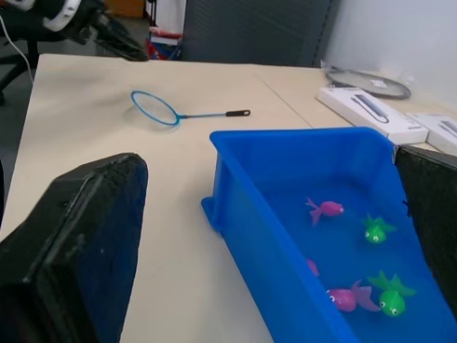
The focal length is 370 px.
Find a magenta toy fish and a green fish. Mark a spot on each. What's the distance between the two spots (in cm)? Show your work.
Magenta toy fish: pixel (330, 209), depth ≈ 35.9 cm
Green fish: pixel (393, 304), depth ≈ 26.3 cm
Offset in the image plane ≈ 5.8 cm
Depth offset = 35.9 - 26.3 = 9.6 cm
Straight-line distance = sqrt(offset in the image plane^2 + depth offset^2) = sqrt(5.8^2 + 9.6^2) = 11.2 cm
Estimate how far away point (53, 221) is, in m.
0.061
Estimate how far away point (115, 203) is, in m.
0.073
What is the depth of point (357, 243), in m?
0.330
